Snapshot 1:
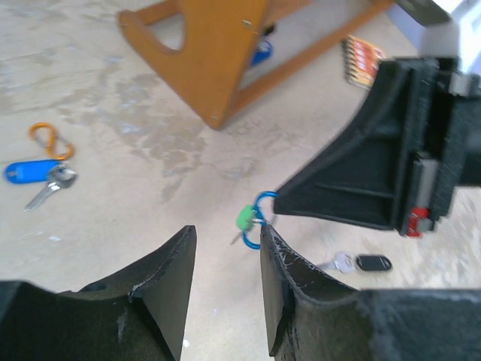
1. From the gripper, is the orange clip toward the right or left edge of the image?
left
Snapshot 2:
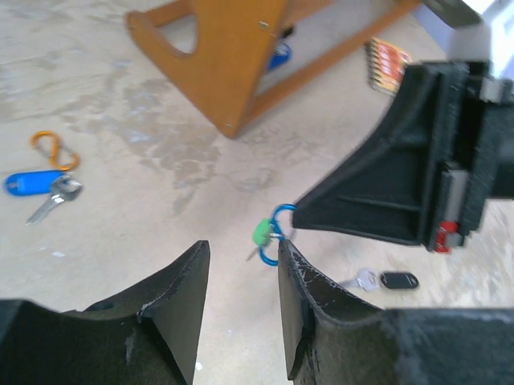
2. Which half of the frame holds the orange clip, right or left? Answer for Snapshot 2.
left
